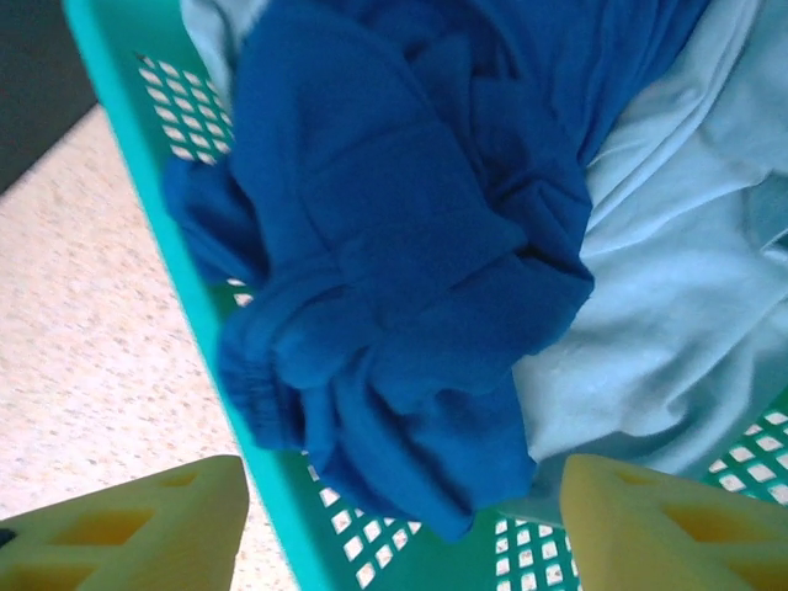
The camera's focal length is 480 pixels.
Q1. distance from fingertips to the light grey t-shirt at [690, 271] in centimetres? Digits only.
A1. 13.4

Q2. For a straight-on approach to the crumpled royal blue t-shirt at [406, 271], what lateral and vertical repositioning does the gripper need first in centimetres?
A2. 0.1 right / 2.3 up

Q3. What is the distance between the camera and the crumpled royal blue t-shirt at [406, 271] in centimetres? Digits only.
A3. 12.7

